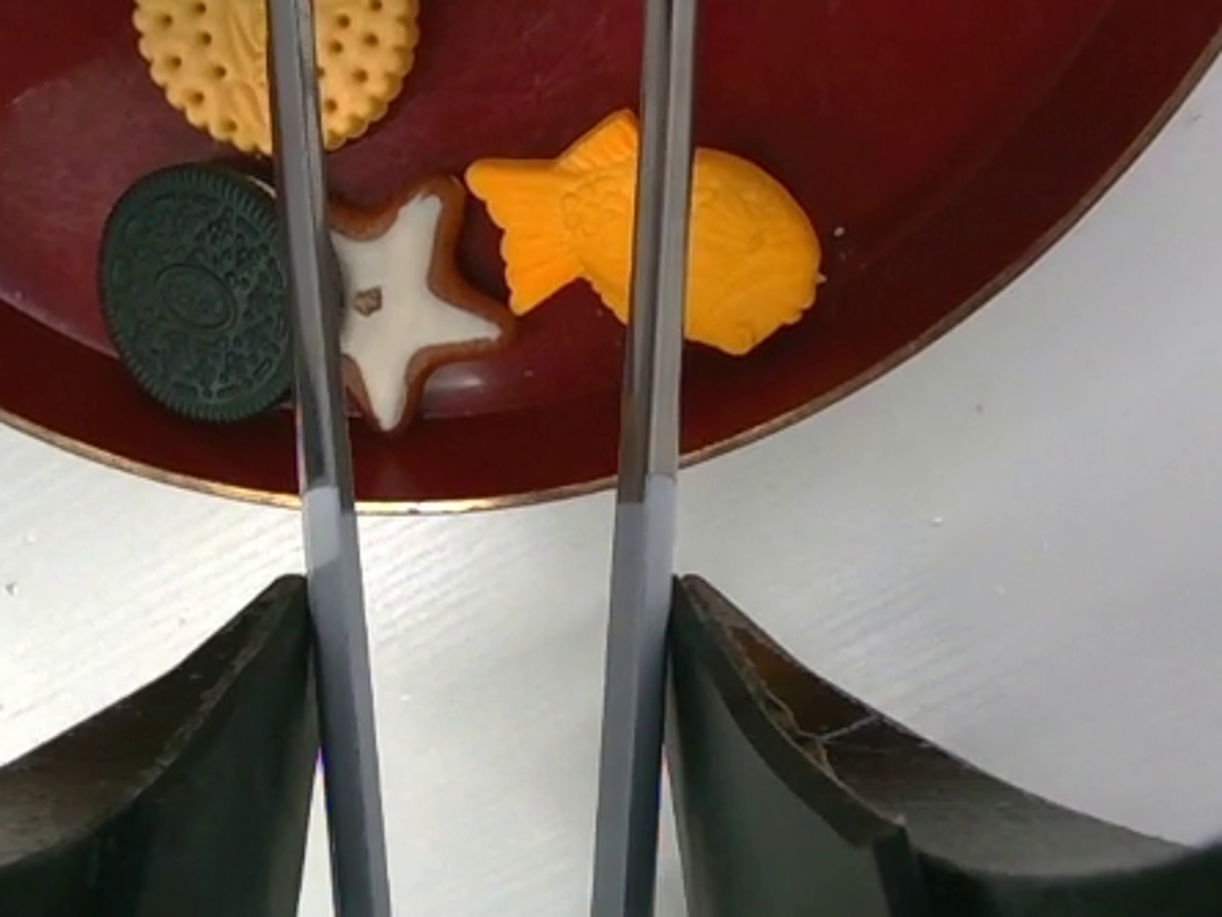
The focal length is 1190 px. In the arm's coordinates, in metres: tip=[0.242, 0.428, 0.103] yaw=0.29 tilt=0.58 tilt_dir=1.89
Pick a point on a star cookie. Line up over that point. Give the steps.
Star cookie: pixel (424, 322)
Where the gripper would land: (501, 421)
Gap right in the picture ≈ -0.014 m
Gap up in the picture ≈ 0.020 m
Picture right, in the arm's axes = (cos(yaw), sin(yaw)) = (cos(0.29), sin(0.29)) = (0.958, 0.286)
Picture up, in the arm's axes = (-sin(yaw), cos(yaw)) = (-0.286, 0.958)
Move = gap right × picture right + gap up × picture up = -0.014 × (0.958, 0.286) + 0.020 × (-0.286, 0.958) = (-0.019, 0.015) m
New position = tip + move = (0.242, 0.428) + (-0.019, 0.015) = (0.223, 0.443) m
Length of the move = √((-0.019)² + 0.015²) = 0.024 m
Lined up before the move (within 0.02 m)? 0.024 ≥ 0.02, so no
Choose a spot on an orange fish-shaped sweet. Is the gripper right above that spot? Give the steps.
Orange fish-shaped sweet: pixel (561, 204)
Where the gripper would land: (501, 421)
Gap right in the picture ≈ 0.011 m
Gap up in the picture ≈ 0.041 m
Picture right, in the arm's axes = (cos(yaw), sin(yaw)) = (cos(0.29), sin(0.29)) = (0.958, 0.286)
Picture up, in the arm's axes = (-sin(yaw), cos(yaw)) = (-0.286, 0.958)
Move = gap right × picture right + gap up × picture up = 0.011 × (0.958, 0.286) + 0.041 × (-0.286, 0.958) = (-0.001, 0.042) m
New position = tip + move = (0.242, 0.428) + (-0.001, 0.042) = (0.241, 0.470) m
Length of the move = √((-0.001)² + 0.042²) = 0.042 m
Lined up (within 0.02 m)? 0.042 ≥ 0.02, so no
